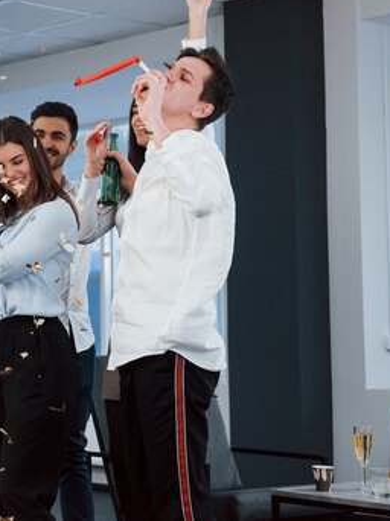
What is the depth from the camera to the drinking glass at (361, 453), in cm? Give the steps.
Edges: (362, 425), (362, 488)
Physical size across the view ≈ 22.5 cm
Apparent size = 488 - 425 = 63 px
Focal length ≈ 1260 px
Depth = focal length × physical size / apparent size = 1260 × 22.5 / 63 = 450.0 cm
